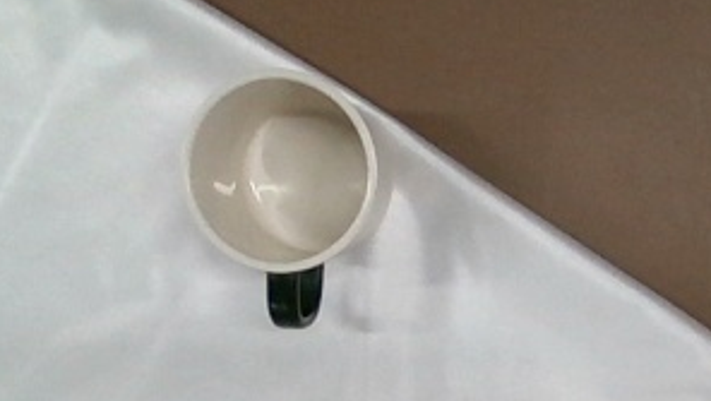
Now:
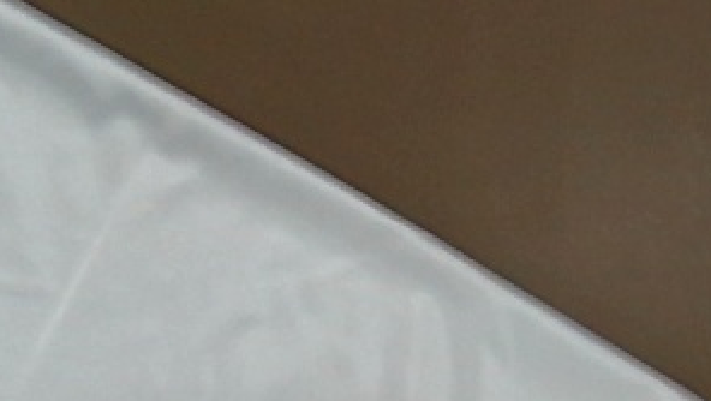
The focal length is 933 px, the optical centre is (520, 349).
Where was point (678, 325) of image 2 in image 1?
[677, 239]
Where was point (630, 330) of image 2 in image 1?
[622, 242]
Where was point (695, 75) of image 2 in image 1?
out of view
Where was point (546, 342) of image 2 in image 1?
[526, 252]
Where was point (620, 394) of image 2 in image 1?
[608, 314]
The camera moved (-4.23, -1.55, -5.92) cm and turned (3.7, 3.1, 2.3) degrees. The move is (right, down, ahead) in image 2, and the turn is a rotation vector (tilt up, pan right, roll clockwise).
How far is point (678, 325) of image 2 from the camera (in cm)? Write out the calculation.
In image 1: (677, 239)
Lens distortion: small
With the camera's turn undone = (677, 239) rotated by (-3.7, -3.1, -2.3) degrees = (622, 295)
Disparity in x = 622 - 678 = -56 px
Pixels from centre = 622 - 520 = 102 px
Depth = (focal length × move right - pixels from centre × move ahead) / disparity = (933 × (-4.23) - 102 × (-5.92)) / (-56) = (-3946.59 - (-603.84)) / (-56) = -3342.75 / (-56) = 59.7 cm
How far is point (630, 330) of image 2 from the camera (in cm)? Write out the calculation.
In image 1: (622, 242)
Lens distortion: small
With the camera's turn undone = (622, 242) rotated by (-3.7, -3.1, -2.3) degrees = (568, 300)
Disparity in x = 568 - 630 = -62 px
Pixels from centre = 568 - 520 = 48 px
Depth = (focal length × move right - pixels from centre × move ahead) / disparity = (933 × (-4.23) - 48 × (-5.92)) / (-62) = (-3946.59 - (-284.16)) / (-62) = -3662.43 / (-62) = 59.1 cm
